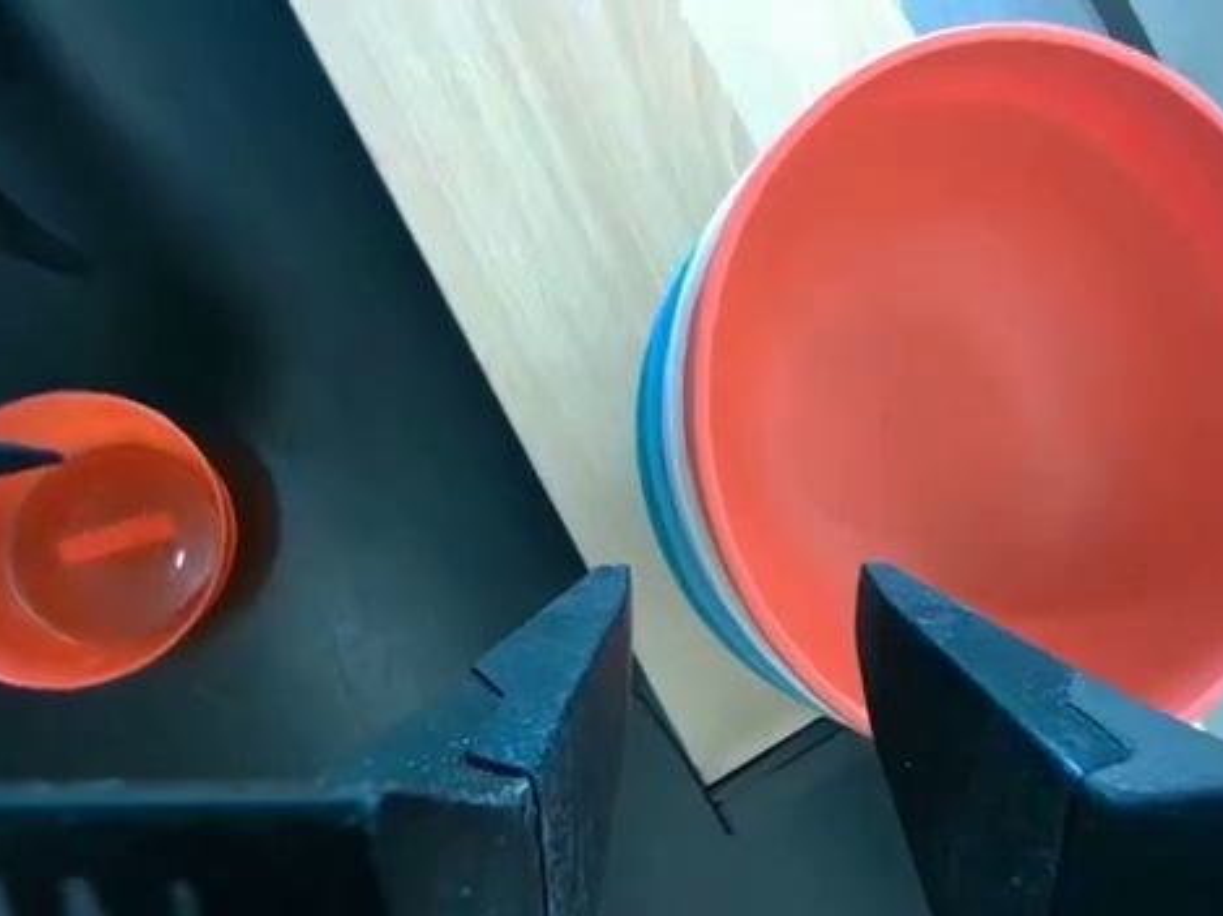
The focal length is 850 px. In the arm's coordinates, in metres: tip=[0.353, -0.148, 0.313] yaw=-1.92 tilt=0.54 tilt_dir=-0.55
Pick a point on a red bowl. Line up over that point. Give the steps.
Red bowl: at (1028, 343)
Spot straight below the gripper: (695, 616)
Offset right in the picture ≈ 0.091 m
Offset up in the picture ≈ 0.072 m
Picture right, in the arm's axes = (cos(yaw), sin(yaw)) = (cos(-1.92), sin(-1.92)) = (-0.342, -0.940)
Picture up, in the arm's axes = (-sin(yaw), cos(yaw)) = (0.940, -0.342)
Move = offset right * picture right + offset up * picture up = 0.091 * (-0.342, -0.940) + 0.072 * (0.940, -0.342) = (0.037, -0.110) m
Target = tip + move = (0.353, -0.148) + (0.037, -0.110) = (0.390, -0.258) m
Distance to move = sqrt(0.037^2 + (-0.110)^2) = 0.116 m
Lined up before moving (within 0.02 m)? 0.116 >= 0.02, so no
